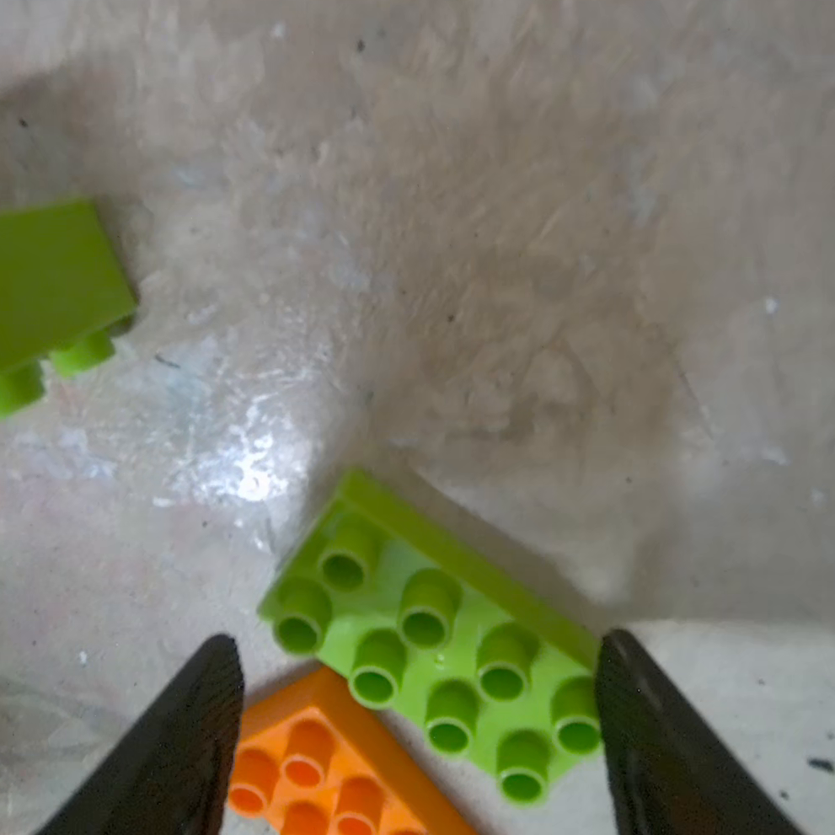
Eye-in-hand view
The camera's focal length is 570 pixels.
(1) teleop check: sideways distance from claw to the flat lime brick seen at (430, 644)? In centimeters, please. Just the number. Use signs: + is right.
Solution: 0.2
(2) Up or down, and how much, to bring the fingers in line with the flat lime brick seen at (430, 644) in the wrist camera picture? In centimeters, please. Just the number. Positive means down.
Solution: -0.4
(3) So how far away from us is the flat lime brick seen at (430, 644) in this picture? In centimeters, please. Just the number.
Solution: 9.4
